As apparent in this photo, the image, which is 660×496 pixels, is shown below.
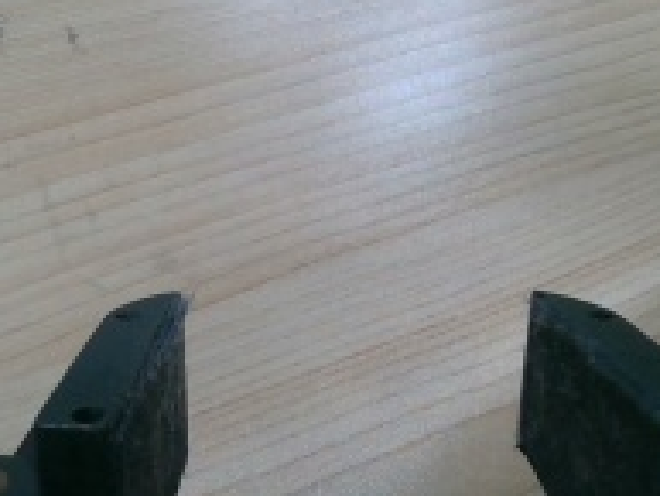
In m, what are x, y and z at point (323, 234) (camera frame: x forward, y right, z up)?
(0.177, -0.002, 0.003)

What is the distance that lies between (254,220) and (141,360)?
0.101m

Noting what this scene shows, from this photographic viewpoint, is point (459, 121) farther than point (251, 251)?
Yes

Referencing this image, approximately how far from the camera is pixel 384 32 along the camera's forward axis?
0.238 metres

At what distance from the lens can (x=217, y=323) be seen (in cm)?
15.7

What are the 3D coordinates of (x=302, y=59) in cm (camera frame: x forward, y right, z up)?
(22.7, -0.9, 5.6)

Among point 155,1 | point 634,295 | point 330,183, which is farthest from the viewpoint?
point 155,1

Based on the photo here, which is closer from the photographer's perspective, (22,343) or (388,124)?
(22,343)

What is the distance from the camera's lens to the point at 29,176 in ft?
0.614

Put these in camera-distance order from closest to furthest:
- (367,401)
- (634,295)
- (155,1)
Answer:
(367,401)
(634,295)
(155,1)

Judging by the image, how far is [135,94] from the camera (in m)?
0.212

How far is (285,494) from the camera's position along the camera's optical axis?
0.432 ft

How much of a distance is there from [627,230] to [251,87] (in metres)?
0.108

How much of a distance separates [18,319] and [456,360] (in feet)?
0.307

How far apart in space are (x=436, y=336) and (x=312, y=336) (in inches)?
1.02

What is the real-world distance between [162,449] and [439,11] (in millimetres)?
197

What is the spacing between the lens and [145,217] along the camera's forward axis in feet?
0.586

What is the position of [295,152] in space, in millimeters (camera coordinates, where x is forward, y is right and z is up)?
(198, -9, 25)

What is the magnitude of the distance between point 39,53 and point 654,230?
0.588ft

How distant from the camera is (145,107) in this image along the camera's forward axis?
208 millimetres

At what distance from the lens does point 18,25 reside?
0.235 m

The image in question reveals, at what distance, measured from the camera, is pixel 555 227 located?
182 millimetres
